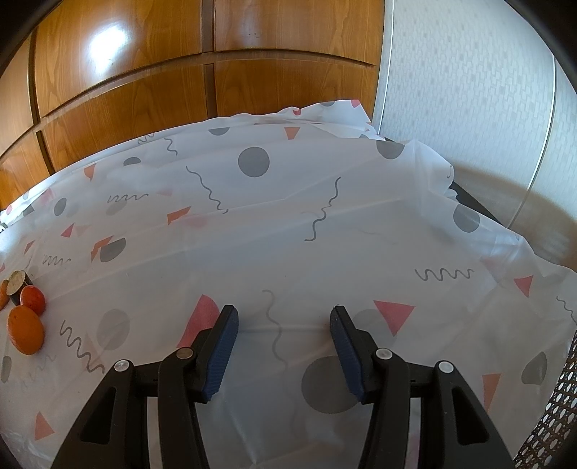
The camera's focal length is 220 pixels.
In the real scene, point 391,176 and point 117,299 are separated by 26.0 centimetres, point to point.
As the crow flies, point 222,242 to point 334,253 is 8.4 centimetres.
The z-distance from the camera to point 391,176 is 19.3 centimetres.
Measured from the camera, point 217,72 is 29.4 centimetres away.
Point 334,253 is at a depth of 15.9 centimetres.
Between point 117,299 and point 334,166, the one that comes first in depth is point 117,299.
